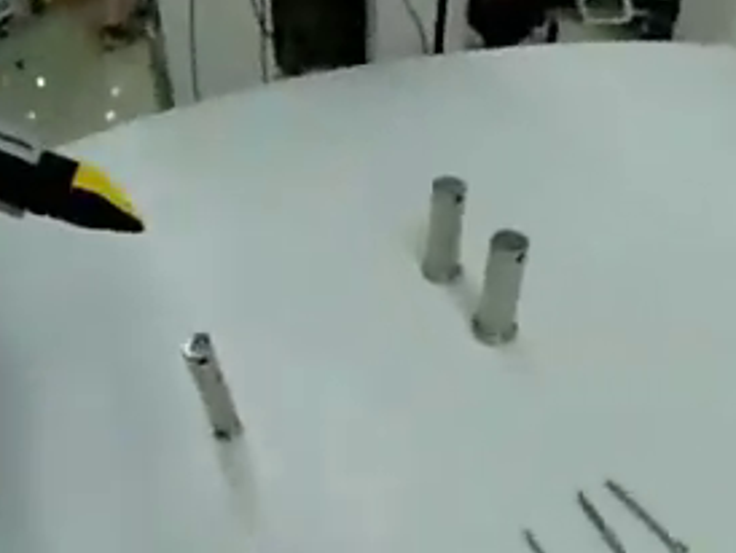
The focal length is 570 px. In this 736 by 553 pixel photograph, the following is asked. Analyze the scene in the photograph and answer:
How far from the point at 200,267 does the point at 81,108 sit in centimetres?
261.4

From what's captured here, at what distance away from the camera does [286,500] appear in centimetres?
24.3

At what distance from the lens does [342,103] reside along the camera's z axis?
1.811 feet

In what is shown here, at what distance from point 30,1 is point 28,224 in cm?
517.5

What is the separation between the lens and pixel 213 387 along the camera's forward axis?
0.806 ft

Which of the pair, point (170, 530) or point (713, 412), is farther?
point (713, 412)

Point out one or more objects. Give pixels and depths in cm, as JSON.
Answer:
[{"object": "cotter pins", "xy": [605, 535], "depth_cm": 21.9}]

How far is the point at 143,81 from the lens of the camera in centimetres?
263.2

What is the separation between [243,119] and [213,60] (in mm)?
1643

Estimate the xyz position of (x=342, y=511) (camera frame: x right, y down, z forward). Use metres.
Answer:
(-0.013, 0.104, 0.238)

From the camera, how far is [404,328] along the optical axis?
321 mm

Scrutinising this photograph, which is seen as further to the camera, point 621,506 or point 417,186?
point 417,186

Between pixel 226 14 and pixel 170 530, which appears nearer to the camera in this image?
pixel 170 530

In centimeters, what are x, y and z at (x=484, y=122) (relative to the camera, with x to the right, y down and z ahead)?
(10.6, -14.7, 51.5)

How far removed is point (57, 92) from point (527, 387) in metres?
3.224

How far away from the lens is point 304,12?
2.060 m

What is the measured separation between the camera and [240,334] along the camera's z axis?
323mm

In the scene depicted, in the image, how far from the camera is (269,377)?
29.8cm
